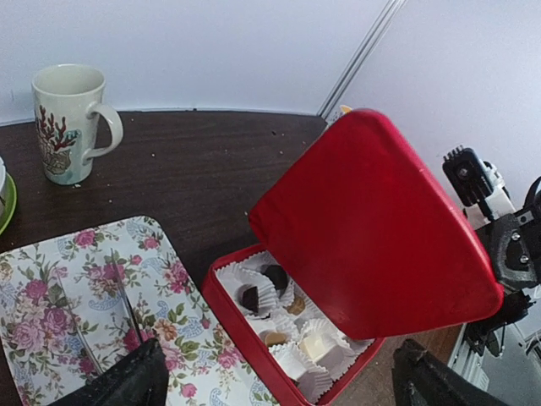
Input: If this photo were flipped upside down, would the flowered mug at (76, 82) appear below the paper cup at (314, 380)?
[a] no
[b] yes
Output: b
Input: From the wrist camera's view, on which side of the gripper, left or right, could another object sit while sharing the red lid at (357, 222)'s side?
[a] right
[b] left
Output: a
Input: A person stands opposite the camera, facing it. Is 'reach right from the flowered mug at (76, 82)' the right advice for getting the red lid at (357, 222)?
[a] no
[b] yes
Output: a
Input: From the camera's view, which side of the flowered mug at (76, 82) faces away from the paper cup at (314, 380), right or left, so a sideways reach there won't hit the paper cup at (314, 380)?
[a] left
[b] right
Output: a
